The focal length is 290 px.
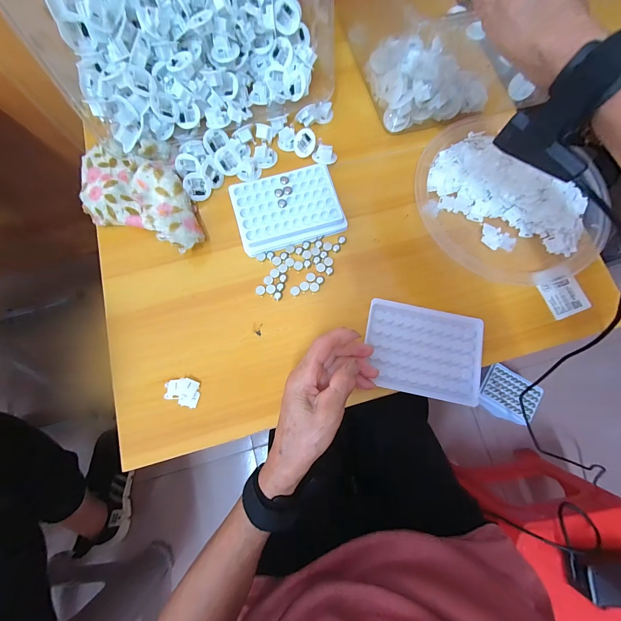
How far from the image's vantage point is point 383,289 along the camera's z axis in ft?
1.157

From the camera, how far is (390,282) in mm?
353

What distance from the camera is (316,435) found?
24.5cm

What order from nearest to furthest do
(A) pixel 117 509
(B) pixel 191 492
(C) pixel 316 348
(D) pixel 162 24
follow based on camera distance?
(C) pixel 316 348 → (D) pixel 162 24 → (A) pixel 117 509 → (B) pixel 191 492

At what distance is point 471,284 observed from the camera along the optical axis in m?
0.339

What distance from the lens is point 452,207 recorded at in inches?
14.08

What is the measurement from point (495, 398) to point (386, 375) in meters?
0.510

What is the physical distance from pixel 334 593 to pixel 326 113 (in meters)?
0.560

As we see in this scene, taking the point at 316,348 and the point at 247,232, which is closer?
the point at 316,348

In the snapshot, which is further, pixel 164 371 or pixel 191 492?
pixel 191 492

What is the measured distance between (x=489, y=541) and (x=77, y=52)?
72.7cm

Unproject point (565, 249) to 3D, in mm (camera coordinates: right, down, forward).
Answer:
(307, -73, 345)

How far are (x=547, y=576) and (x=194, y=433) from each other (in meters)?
0.587

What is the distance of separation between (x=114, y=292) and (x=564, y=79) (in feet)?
1.455

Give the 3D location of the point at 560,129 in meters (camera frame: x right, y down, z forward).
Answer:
(0.180, -0.130, 0.205)

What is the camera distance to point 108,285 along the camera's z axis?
1.117 ft

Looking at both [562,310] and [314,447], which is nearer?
[314,447]

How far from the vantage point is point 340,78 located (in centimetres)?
40.5

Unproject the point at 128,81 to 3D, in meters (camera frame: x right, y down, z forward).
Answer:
(-0.196, -0.246, 0.309)

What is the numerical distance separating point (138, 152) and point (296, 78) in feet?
0.703

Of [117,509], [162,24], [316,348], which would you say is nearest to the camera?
[316,348]

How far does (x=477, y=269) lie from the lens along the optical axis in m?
0.341

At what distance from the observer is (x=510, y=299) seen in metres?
0.341
